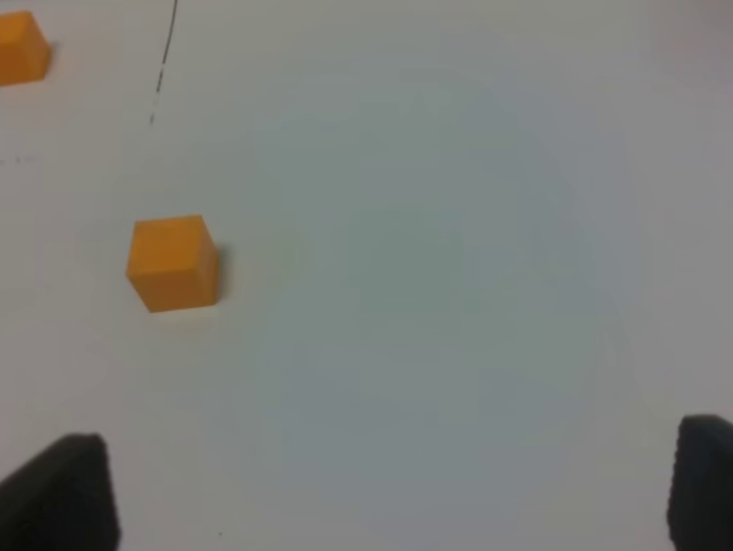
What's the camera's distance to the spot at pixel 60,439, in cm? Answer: Roughly 38.2 centimetres.
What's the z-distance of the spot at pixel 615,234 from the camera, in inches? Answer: I'd say 17.5 inches.
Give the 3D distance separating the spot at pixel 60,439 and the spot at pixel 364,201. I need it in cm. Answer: About 22.0 centimetres, straight-line.
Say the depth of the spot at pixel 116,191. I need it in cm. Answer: The camera is 49.1 centimetres from the spot at pixel 116,191.
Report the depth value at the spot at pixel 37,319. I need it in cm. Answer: The camera is 43.0 centimetres from the spot at pixel 37,319.
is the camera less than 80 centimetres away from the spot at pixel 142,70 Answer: Yep
